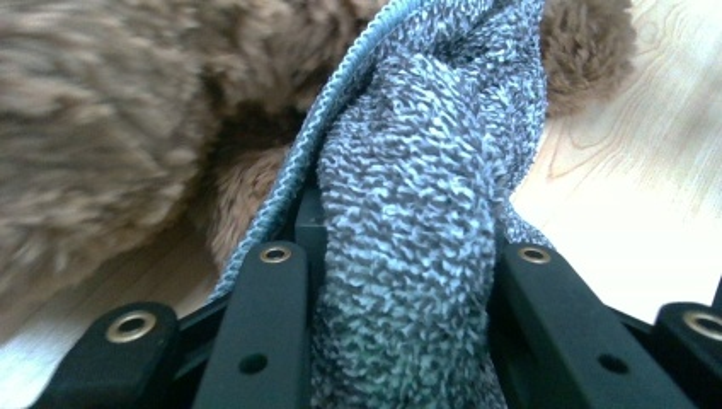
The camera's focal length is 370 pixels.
The depth of the surface at [387, 348] is 74 mm.
The picture puts the surface at [564, 249] at a depth of 172 mm.
The picture puts the surface at [443, 239] at a depth of 77 mm.
In camera coordinates, the surface at [695, 72] has a depth of 246 mm.
In this image, the depth of the surface at [687, 227] is roughly 195 mm.
The camera is separated from the surface at [198, 351] by 67 mm.
Measured from the camera, the surface at [535, 65] is 102 mm away.
